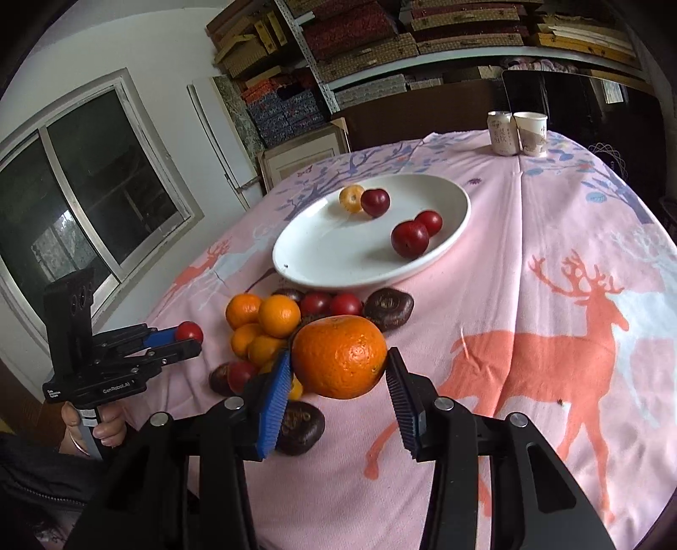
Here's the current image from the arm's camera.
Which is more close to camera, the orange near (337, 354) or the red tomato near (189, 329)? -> the orange
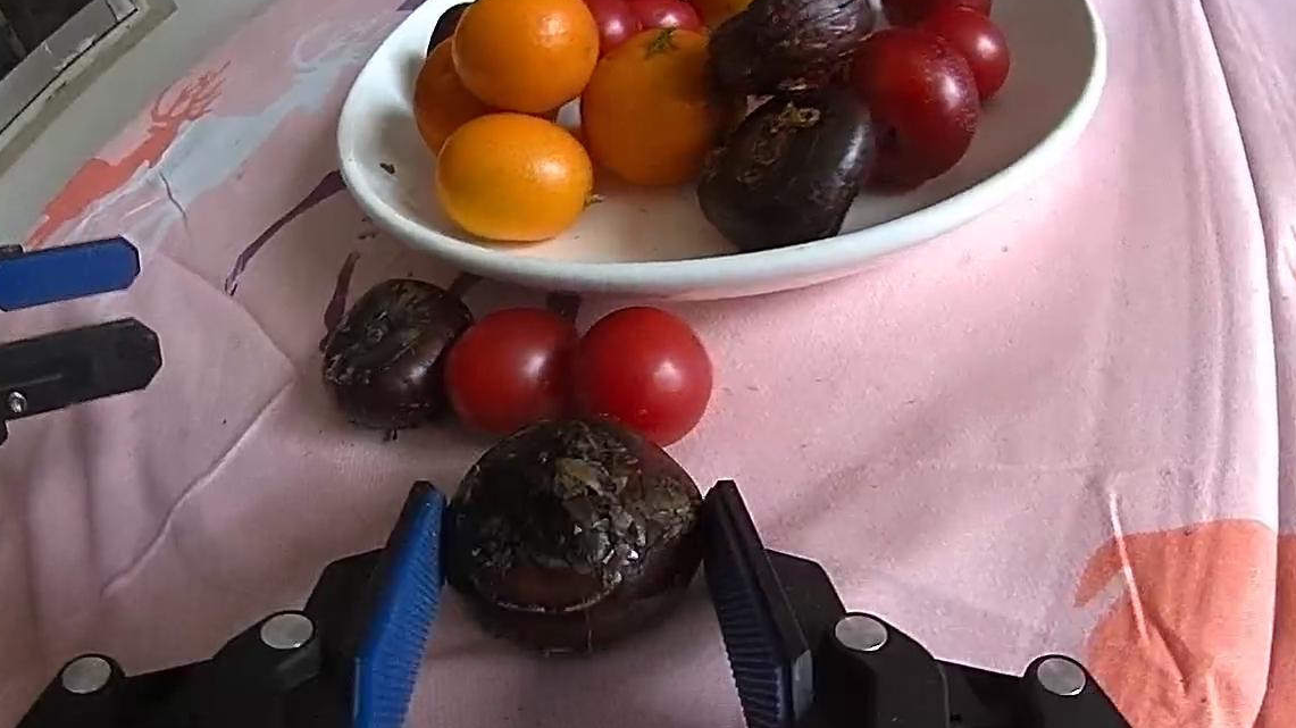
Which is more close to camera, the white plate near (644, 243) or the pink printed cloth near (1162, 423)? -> the pink printed cloth
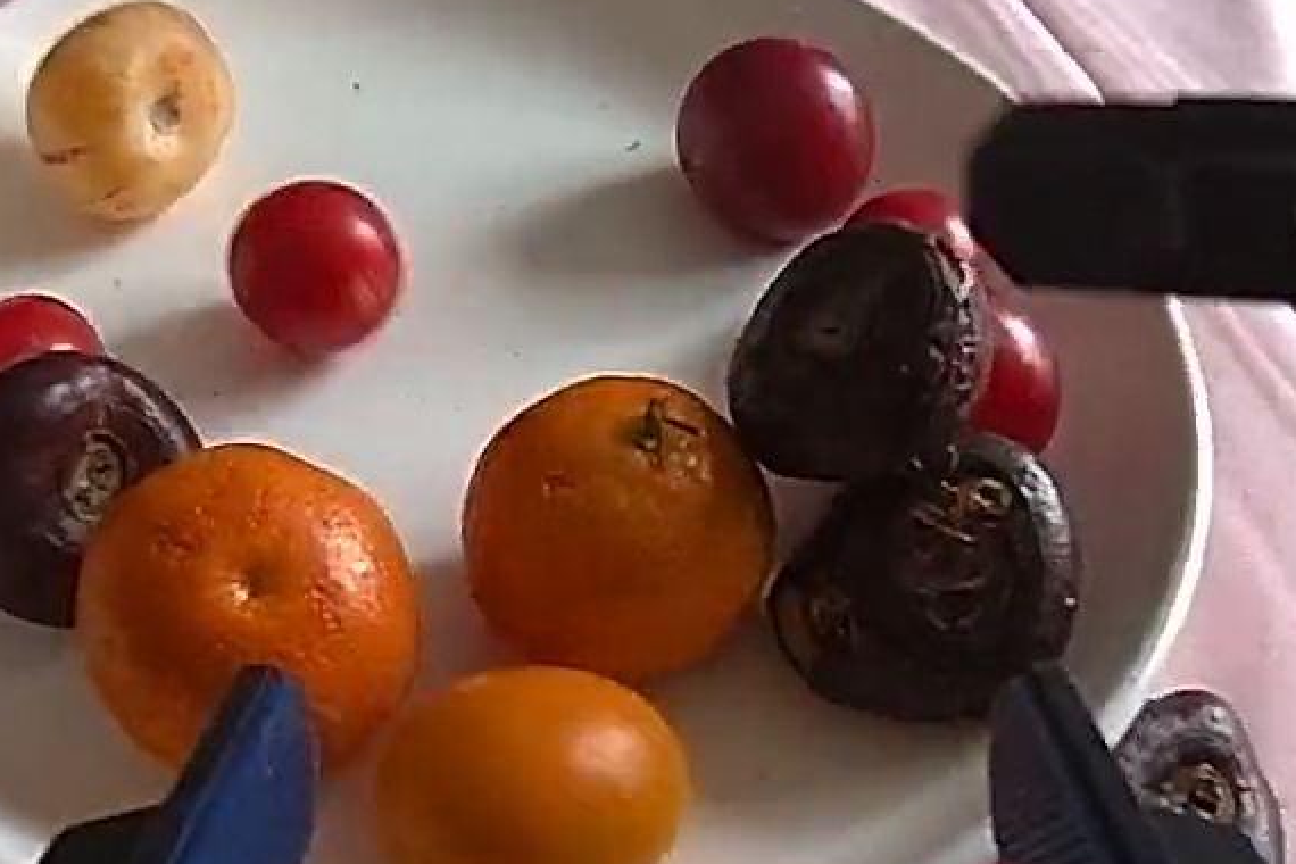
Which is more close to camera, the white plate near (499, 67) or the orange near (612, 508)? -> the orange
